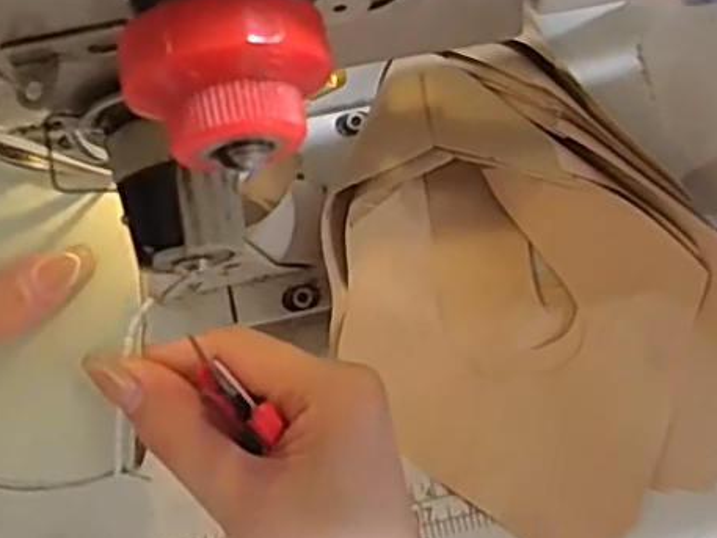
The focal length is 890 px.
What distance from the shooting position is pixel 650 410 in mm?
429

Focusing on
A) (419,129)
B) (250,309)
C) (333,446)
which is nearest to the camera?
(333,446)

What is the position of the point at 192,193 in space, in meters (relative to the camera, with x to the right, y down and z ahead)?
(-0.027, -0.012, 0.143)

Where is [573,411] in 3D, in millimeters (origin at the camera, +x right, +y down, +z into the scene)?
(105, 69, 432)

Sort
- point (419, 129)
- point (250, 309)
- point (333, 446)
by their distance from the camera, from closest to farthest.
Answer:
1. point (333, 446)
2. point (419, 129)
3. point (250, 309)

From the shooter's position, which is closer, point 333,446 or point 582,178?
point 333,446

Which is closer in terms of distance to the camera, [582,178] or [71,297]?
[71,297]

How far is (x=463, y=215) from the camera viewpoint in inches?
17.68

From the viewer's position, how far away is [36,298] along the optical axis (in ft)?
0.92

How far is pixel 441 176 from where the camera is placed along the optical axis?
44.9 centimetres

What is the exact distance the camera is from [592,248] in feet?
1.45

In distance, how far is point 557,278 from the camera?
44.6 centimetres

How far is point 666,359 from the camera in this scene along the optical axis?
1.420 feet

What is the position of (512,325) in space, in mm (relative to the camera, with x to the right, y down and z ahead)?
(77, 28, 443)

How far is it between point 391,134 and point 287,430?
16.5 cm

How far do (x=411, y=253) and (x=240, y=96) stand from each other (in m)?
0.36

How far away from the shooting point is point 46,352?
28.7 centimetres

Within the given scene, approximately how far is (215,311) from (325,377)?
175 mm

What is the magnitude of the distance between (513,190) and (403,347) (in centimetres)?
9.6

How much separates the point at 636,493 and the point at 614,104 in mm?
201

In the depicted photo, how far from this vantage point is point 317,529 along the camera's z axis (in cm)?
27.7

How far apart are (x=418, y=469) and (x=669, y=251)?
16.3cm

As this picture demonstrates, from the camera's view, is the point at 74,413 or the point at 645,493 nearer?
the point at 74,413
